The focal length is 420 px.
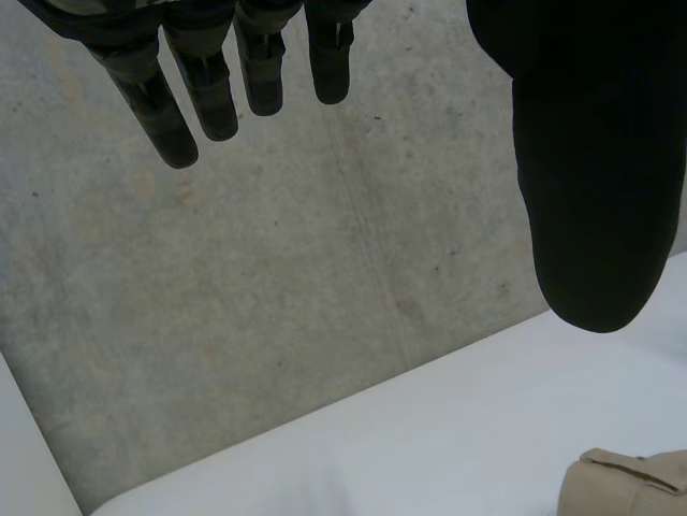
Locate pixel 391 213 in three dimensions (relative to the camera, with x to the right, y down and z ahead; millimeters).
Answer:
(79, -81, 710)

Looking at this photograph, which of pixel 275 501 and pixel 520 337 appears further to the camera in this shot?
pixel 520 337

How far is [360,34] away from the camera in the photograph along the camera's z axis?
67.0 centimetres

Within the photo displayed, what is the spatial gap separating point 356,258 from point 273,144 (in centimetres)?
22.6

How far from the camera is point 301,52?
2.142 ft

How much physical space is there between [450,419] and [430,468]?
9.1 centimetres

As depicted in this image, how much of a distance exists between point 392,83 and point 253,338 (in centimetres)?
47.2

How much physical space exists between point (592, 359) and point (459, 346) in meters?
0.224

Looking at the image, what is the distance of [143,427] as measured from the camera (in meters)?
0.657

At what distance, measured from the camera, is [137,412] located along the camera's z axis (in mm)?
654

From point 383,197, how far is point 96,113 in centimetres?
44.7

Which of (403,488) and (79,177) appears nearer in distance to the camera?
(403,488)

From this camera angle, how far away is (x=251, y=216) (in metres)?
0.662

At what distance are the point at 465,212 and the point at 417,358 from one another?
271mm

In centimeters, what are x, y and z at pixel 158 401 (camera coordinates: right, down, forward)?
(-29.3, 22.0, 65.8)

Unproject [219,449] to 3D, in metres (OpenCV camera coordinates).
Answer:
(-0.204, 0.307, 0.684)

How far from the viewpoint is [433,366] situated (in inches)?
28.59

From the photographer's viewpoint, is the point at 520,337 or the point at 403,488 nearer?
the point at 403,488

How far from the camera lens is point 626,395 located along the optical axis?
19.32 inches

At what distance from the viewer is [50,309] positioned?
0.614 metres

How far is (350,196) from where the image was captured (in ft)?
2.270
